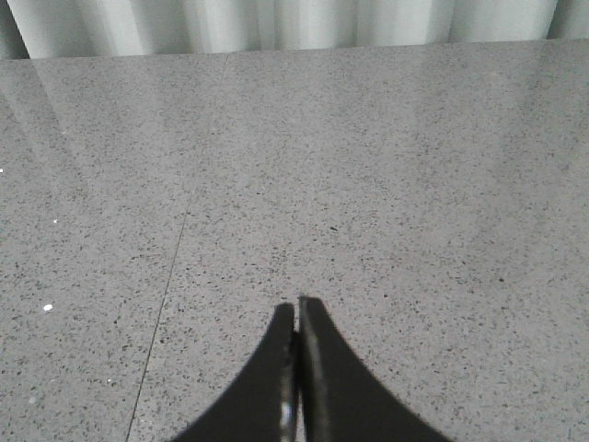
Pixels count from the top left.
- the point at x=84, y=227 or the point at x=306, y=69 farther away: the point at x=306, y=69
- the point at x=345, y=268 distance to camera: 33.5 centimeters
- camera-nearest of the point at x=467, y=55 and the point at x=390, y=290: the point at x=390, y=290
